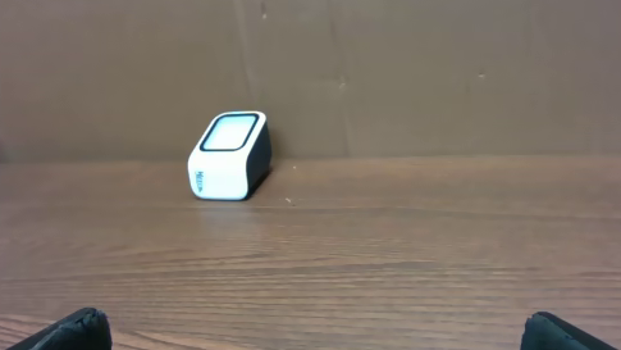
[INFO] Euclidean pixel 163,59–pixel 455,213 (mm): 517
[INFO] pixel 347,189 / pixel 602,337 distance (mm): 330
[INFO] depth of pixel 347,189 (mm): 559
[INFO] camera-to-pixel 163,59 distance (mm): 689
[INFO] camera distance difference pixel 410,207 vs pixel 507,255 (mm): 107
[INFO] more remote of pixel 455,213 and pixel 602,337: pixel 455,213
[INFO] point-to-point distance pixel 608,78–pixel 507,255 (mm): 299
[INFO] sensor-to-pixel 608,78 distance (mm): 507
